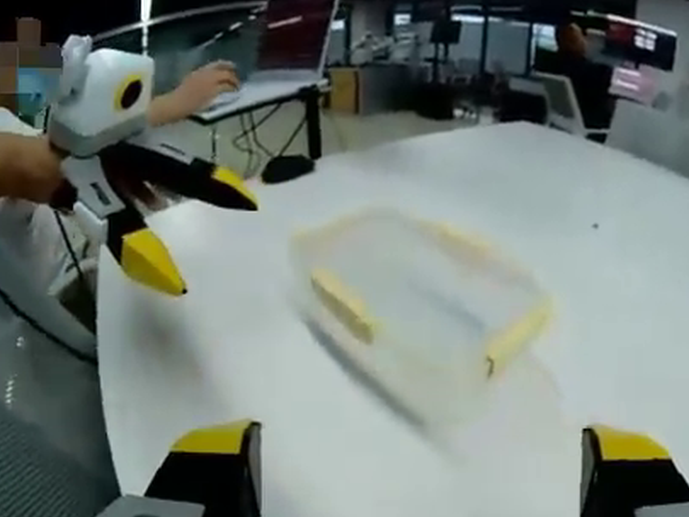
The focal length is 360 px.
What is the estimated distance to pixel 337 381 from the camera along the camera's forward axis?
0.248 meters

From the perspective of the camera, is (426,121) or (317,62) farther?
(426,121)

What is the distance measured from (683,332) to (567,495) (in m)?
0.220

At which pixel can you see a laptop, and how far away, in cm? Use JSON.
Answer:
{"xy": [307, 19], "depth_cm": 65.7}

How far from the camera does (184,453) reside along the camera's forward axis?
0.276ft

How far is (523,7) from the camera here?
10.022 feet

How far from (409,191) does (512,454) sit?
1.351 ft

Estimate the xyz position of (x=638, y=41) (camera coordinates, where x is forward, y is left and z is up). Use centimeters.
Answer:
(192.7, -244.0, 200.2)

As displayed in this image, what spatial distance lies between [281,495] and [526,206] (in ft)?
1.523

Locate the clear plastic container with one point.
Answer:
[417, 303]

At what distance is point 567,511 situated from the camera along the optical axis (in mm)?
137

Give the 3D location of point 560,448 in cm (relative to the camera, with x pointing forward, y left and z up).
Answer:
(17.3, -13.1, -12.1)

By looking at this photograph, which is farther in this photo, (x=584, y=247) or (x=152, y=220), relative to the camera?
(x=152, y=220)

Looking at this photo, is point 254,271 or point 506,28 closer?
point 254,271

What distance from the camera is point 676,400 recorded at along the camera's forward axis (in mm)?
170

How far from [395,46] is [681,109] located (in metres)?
3.842

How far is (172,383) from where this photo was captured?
0.257m

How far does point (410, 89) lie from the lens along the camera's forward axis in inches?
181.99

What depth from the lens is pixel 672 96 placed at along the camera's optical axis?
1836mm
